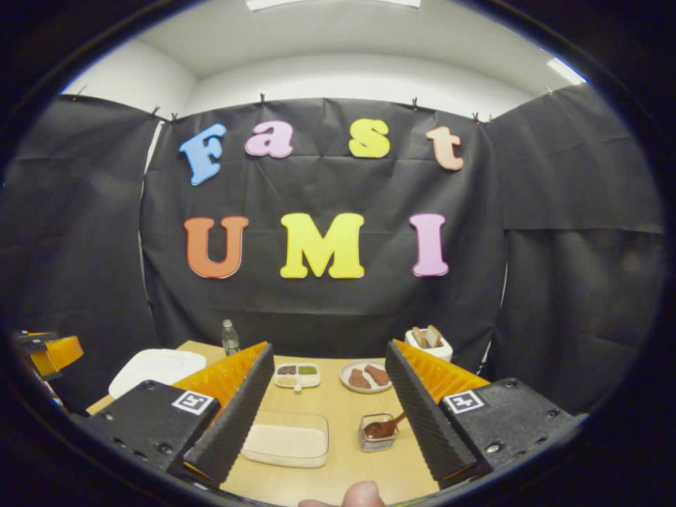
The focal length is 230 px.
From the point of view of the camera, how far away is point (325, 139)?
38.58 inches

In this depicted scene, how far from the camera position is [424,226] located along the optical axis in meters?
0.98

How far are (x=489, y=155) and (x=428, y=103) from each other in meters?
0.54

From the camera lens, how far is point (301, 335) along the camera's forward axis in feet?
3.05

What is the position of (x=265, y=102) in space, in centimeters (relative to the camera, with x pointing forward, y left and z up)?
(92.8, 38.4, 94.3)

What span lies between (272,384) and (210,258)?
65.6 cm

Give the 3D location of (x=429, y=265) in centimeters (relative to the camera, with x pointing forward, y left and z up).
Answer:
(96.5, -41.2, -5.8)

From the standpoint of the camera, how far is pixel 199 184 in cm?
89.0

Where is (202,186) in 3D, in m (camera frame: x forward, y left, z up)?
(0.893, 0.637, 0.367)

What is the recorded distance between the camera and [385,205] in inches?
39.05

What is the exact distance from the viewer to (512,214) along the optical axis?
905 millimetres

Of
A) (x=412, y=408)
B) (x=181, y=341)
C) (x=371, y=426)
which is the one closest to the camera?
(x=412, y=408)

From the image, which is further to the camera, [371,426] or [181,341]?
[181,341]

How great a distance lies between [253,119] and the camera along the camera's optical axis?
916 mm

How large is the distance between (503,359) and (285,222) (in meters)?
1.34

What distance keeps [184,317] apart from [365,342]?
2.870 ft

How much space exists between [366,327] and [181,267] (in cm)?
91.0

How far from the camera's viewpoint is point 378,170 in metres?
0.99

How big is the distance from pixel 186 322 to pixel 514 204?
1.79 metres

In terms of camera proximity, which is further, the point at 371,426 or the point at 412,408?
the point at 371,426

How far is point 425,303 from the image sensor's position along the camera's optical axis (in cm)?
96.1

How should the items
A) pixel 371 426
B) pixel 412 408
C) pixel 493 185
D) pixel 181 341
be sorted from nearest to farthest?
pixel 412 408 < pixel 371 426 < pixel 181 341 < pixel 493 185

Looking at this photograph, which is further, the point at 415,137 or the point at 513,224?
the point at 415,137
